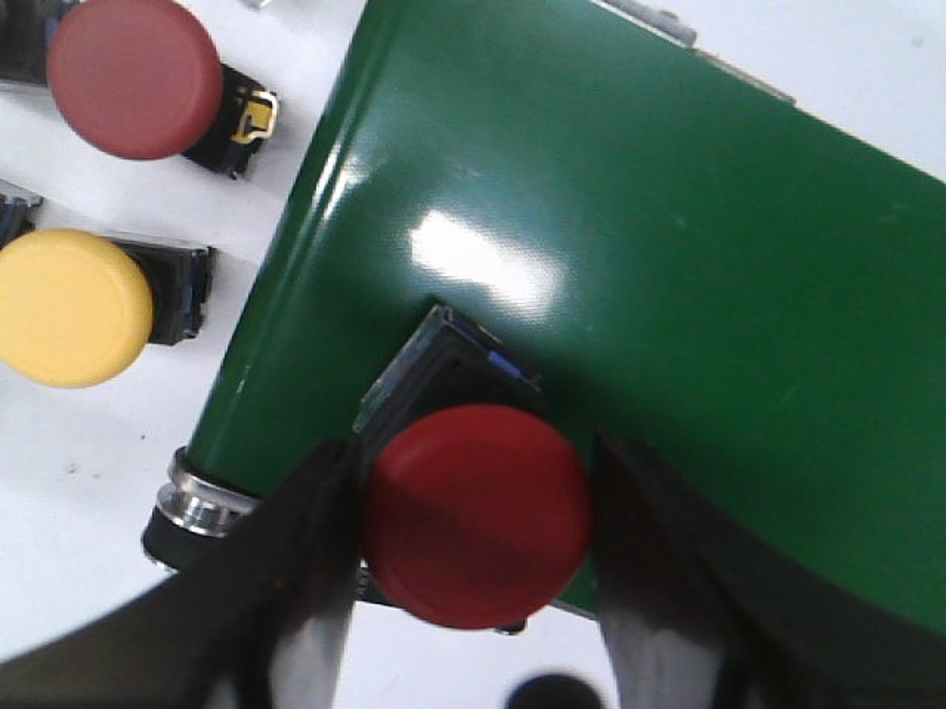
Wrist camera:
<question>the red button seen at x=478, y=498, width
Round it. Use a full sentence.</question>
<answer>Edge to edge, the red button seen at x=478, y=498 spans 4 centimeters.</answer>
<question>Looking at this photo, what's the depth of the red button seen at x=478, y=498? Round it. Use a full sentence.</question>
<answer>The depth of the red button seen at x=478, y=498 is 12 centimeters.</answer>
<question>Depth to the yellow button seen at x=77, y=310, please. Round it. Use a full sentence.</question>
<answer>Measured from the camera, the yellow button seen at x=77, y=310 is 17 centimeters away.</answer>
